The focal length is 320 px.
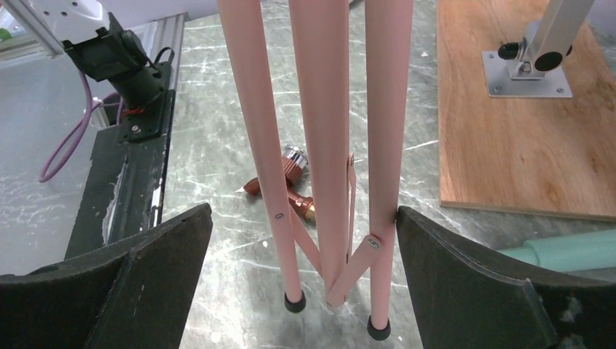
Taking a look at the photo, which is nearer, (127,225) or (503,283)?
(503,283)

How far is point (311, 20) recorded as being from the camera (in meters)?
0.099

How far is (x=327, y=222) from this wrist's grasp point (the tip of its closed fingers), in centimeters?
1.8

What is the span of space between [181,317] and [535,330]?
0.111 m

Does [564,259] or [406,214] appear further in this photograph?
[564,259]

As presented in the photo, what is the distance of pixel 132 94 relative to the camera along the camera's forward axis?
1.685ft

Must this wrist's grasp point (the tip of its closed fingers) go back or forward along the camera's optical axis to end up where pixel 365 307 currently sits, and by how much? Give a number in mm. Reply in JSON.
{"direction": "forward", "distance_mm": 163}

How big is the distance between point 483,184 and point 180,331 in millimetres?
344

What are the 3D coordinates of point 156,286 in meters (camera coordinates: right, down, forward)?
(-0.049, 0.035, 0.098)

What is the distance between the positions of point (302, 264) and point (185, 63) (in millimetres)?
481

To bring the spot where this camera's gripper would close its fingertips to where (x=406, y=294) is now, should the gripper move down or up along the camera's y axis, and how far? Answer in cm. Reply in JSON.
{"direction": "down", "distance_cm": 10.2}

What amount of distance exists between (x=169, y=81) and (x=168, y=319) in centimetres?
56.8

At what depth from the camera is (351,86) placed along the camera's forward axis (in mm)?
503

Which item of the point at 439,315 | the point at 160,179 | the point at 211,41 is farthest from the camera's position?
the point at 211,41

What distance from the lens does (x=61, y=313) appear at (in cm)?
6.2

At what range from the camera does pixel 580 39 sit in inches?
18.43

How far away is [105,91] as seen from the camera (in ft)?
1.959

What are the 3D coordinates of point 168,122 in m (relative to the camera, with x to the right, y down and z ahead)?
(-0.239, -0.083, 0.518)

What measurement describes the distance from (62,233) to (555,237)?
0.583 metres

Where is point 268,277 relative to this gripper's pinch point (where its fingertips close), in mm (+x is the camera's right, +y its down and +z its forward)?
(-44, 95, 196)

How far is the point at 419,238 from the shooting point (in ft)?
0.377

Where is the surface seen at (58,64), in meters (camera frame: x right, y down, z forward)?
(-0.565, -0.241, 0.690)

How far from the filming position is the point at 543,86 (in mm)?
420

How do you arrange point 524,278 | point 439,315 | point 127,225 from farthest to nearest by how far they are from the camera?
point 127,225
point 439,315
point 524,278

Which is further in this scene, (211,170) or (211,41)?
(211,41)

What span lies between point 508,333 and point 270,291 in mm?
301

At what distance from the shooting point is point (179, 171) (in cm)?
45.5
